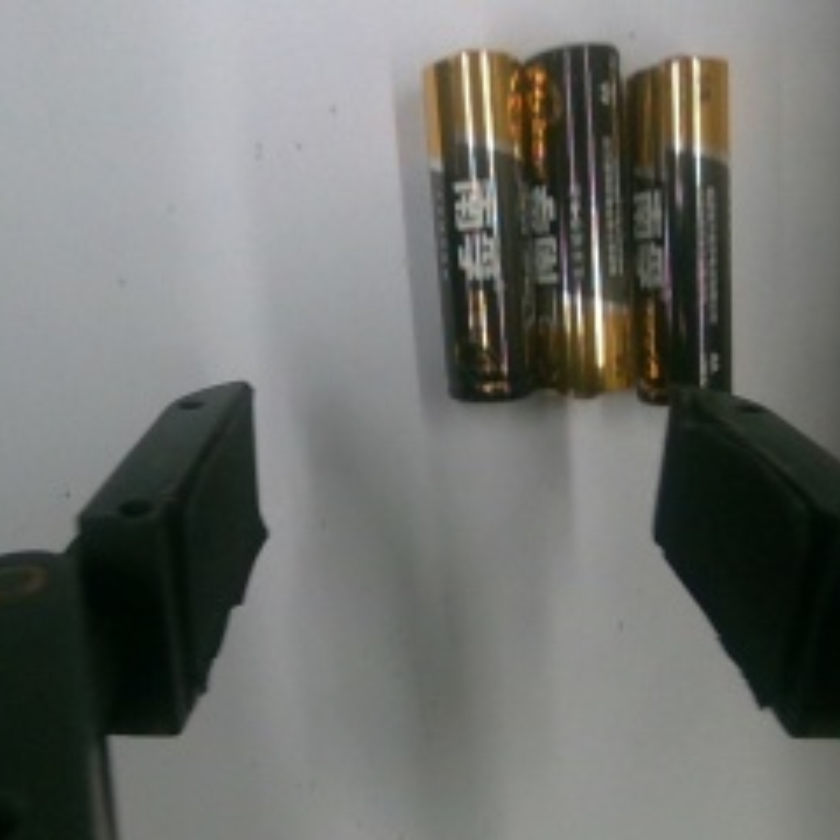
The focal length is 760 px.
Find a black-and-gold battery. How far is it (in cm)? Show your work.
Location: (474, 78)
Endpoints: (469, 50), (490, 400)
Span in pixels = √((490 − 469)² + (400 − 50)²) = 351 px
Real span ≈ 4.9 cm
Depth = focal length × real span / span in pixels = 760 × 4.9 / 351 = 10.6 cm
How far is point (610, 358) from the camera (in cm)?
11.2
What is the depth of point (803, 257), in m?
0.12
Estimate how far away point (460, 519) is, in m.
0.13
